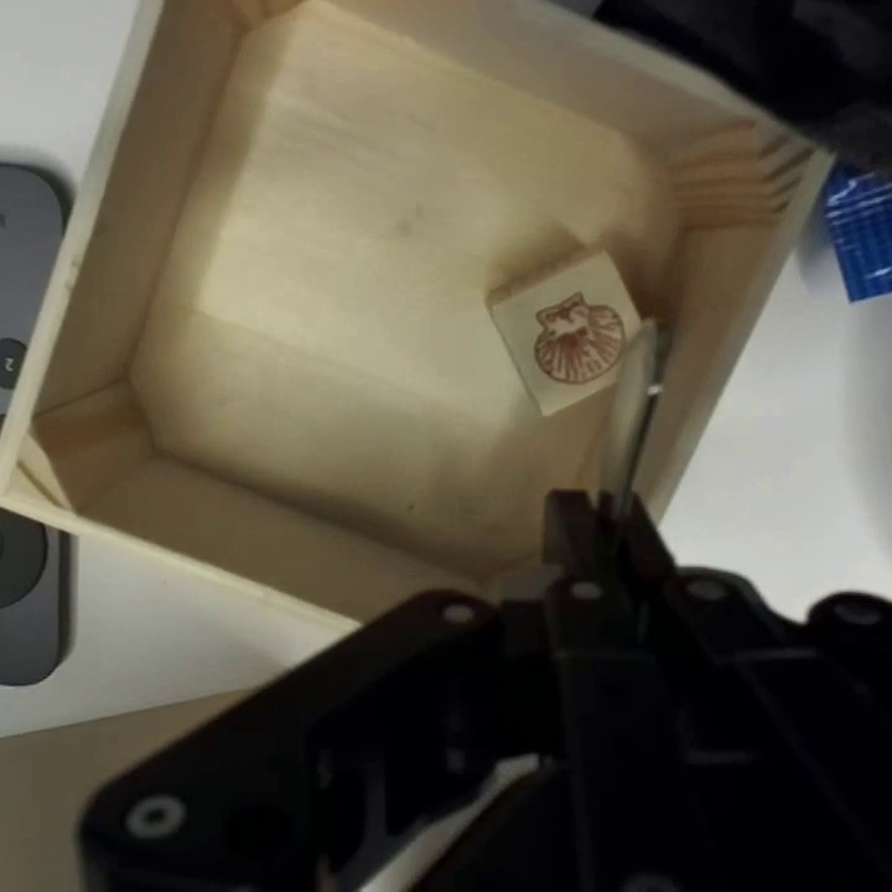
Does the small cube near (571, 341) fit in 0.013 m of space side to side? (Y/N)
N
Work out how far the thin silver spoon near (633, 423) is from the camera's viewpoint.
15.7 cm
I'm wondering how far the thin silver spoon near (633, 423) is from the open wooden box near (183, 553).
10.1 cm
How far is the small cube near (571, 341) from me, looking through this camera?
20.9 cm
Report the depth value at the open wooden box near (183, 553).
19.7 cm
